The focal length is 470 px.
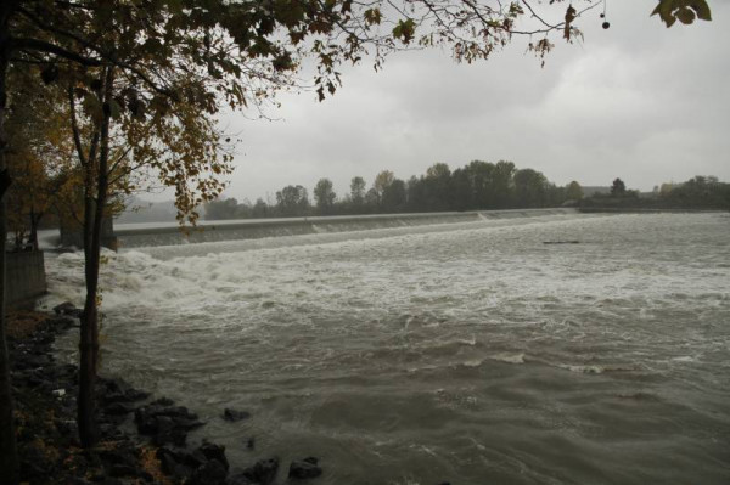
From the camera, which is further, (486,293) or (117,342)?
(486,293)

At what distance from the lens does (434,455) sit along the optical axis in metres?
5.16

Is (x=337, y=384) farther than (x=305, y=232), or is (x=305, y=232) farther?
(x=305, y=232)

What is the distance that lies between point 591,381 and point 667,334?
3405 millimetres

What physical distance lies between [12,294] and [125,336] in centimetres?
445

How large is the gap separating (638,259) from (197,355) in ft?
64.5

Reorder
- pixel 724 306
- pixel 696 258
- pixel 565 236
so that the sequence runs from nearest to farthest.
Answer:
pixel 724 306 → pixel 696 258 → pixel 565 236

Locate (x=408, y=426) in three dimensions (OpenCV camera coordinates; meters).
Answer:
(0.54, 2.30, 5.88)

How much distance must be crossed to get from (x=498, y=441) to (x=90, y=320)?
4702mm

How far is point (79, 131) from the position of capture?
5.29 meters

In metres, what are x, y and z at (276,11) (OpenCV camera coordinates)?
(-0.62, -1.64, 3.33)

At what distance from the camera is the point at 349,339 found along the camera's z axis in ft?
32.2

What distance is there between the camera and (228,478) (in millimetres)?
4566

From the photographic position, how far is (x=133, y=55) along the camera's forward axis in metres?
3.94

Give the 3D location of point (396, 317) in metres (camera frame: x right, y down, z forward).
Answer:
(0.76, 1.84, 11.48)

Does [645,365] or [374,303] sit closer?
[645,365]

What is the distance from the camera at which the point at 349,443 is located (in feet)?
18.1

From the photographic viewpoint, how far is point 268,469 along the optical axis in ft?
15.8

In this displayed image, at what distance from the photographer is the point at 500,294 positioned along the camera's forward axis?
13883 millimetres

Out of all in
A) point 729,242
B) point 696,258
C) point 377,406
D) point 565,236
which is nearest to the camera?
point 377,406

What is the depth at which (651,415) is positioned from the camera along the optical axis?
19.3ft

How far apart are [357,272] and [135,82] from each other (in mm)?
15861

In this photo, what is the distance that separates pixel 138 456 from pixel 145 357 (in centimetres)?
480
